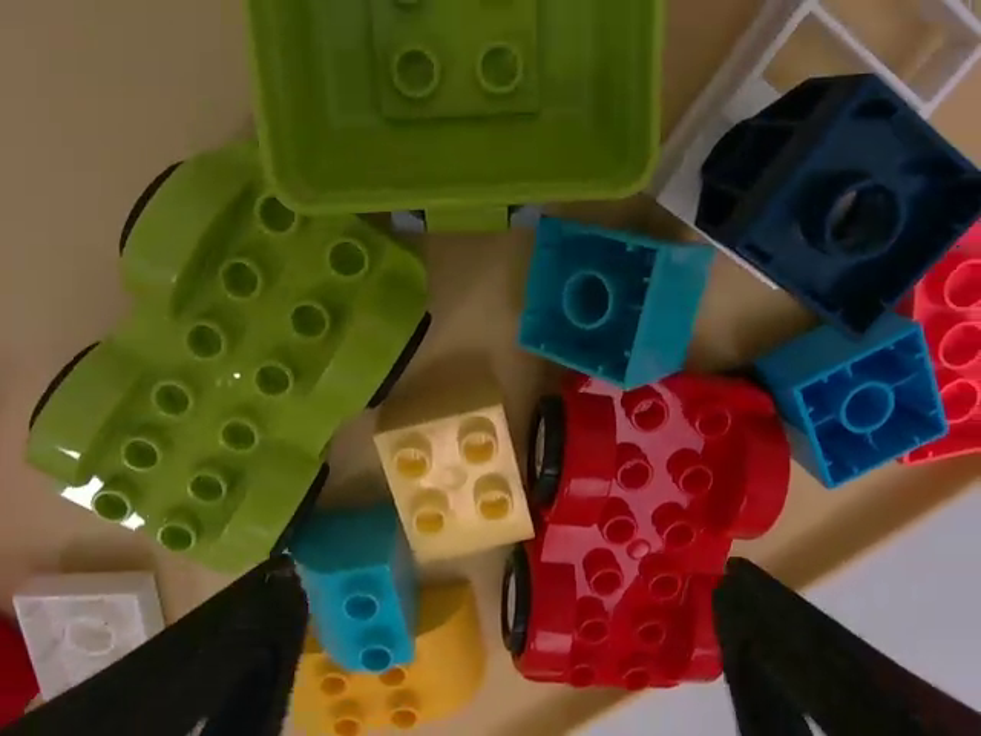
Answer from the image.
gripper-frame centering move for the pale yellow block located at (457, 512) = left: 1.2 cm, down: 2.6 cm
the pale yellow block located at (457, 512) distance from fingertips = 5.8 cm
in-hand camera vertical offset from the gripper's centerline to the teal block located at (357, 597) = down: 4.3 cm
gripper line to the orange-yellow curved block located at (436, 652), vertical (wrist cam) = down: 7.5 cm
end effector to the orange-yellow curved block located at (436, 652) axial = 4.9 cm
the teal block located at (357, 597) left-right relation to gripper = left
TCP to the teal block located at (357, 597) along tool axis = 3.9 cm
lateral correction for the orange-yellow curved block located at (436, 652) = left
